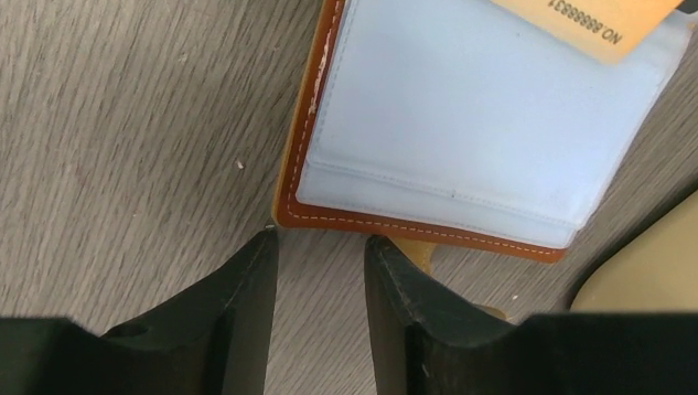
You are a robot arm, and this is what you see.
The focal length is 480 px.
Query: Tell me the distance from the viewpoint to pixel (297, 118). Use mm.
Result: 114 millimeters
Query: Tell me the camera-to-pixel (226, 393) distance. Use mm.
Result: 72 millimeters
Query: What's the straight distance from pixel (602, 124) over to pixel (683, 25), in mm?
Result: 32 millimeters
